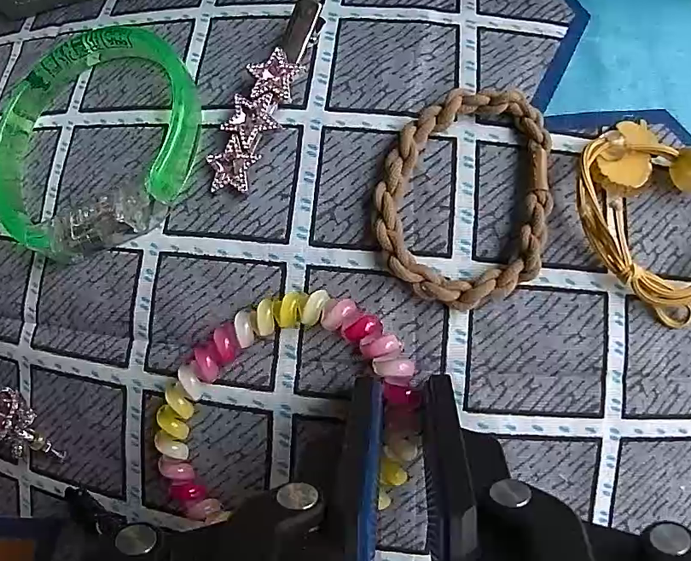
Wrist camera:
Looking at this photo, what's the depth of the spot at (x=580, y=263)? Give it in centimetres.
About 12.6 centimetres

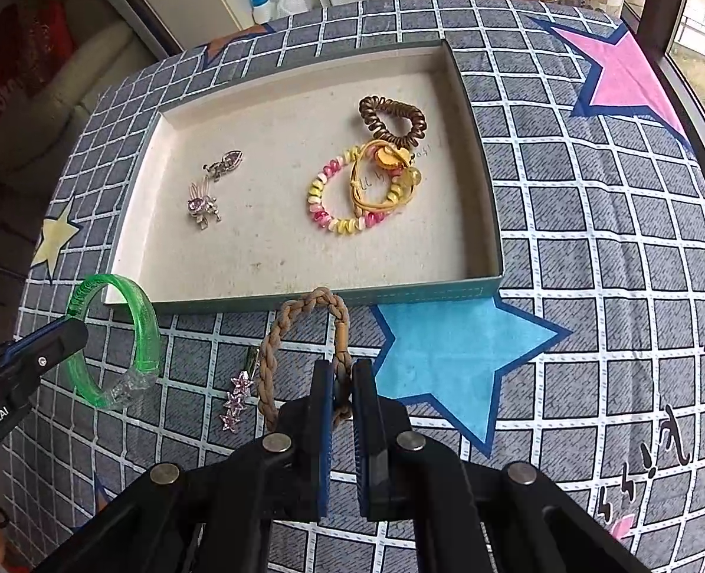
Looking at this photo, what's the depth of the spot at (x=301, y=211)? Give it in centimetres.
About 25.5 centimetres

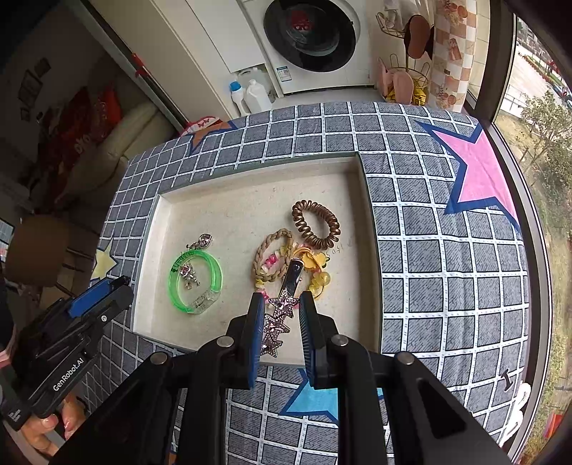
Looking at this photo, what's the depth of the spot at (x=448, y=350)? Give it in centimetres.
About 14.7 centimetres

